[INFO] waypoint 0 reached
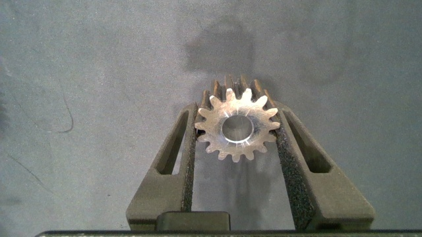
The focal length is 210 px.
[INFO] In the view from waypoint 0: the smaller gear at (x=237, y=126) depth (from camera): 10.7 centimetres
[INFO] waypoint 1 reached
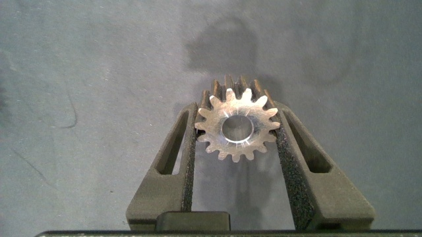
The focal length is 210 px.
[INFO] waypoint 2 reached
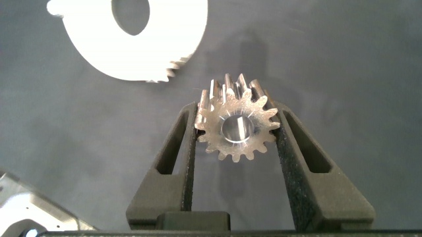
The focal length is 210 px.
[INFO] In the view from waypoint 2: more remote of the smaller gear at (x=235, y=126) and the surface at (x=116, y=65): the surface at (x=116, y=65)
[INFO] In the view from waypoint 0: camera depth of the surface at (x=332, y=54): 18.7 centimetres
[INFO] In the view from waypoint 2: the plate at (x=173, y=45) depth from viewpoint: 21.1 centimetres
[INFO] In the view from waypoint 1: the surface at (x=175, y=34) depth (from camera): 18.3 centimetres
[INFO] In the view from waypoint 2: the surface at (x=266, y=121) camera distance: 10.2 centimetres
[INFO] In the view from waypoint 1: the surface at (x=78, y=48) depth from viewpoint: 18.7 centimetres
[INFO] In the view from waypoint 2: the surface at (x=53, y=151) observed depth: 27.6 centimetres
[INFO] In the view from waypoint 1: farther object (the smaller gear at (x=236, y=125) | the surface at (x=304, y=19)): the surface at (x=304, y=19)
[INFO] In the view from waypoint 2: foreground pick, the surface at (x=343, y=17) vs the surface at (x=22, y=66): the surface at (x=343, y=17)
